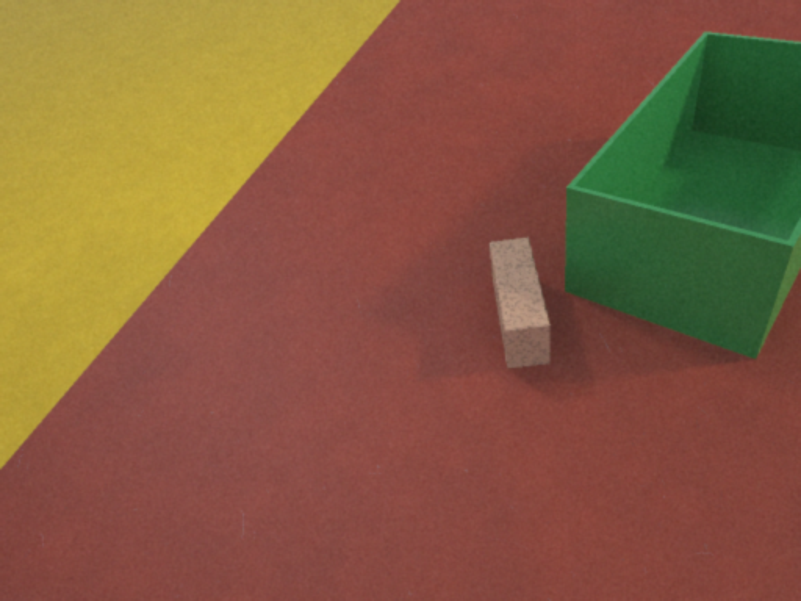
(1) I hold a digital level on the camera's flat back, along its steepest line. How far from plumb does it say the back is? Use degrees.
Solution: around 43°
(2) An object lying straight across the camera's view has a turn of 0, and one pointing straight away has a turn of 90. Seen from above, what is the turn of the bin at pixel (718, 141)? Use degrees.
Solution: around 52°
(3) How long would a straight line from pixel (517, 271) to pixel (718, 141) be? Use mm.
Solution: around 234 millimeters
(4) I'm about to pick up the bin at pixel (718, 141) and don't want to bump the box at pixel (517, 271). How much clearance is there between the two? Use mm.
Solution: around 19 millimeters
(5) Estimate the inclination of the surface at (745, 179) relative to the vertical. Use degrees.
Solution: around 90°
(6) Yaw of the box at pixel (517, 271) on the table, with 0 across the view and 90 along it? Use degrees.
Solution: around 90°
